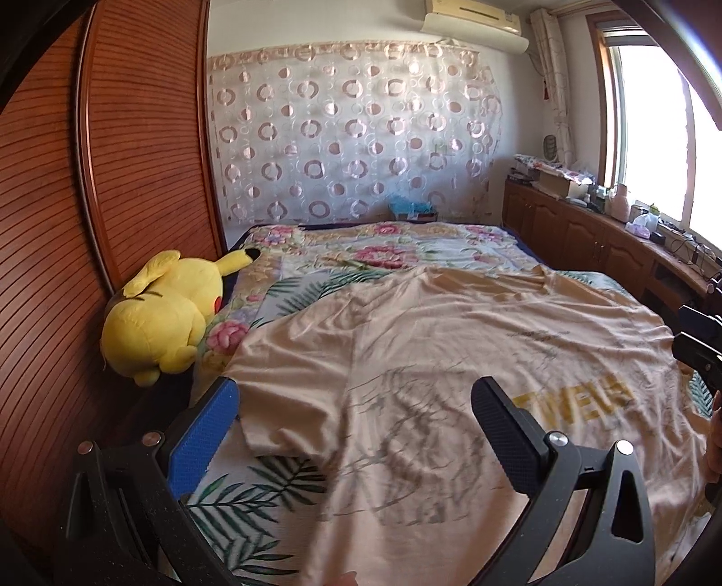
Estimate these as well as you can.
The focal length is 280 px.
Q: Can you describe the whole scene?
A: A large beige T-shirt with dark line artwork and yellow lettering is spread out over patterned bedding, with black gripper fingers in the foreground. A yellow plush toy sits on the left by reddish-brown wooden panels, and a cluttered wooden cabinet runs below a bright window on the right. A sheer curtain with a circle pattern hangs on the back wall, with an air conditioner above it.
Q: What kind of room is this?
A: A bedroom
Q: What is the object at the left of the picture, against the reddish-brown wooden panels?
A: It is a yellow plush toy with a red cheek and a black-tipped ear.
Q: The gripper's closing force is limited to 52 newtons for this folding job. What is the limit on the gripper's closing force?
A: The gripper's closing force is limited to 52 newtons.
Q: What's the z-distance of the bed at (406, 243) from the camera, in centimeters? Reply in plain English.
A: Close to 122.1 cm.
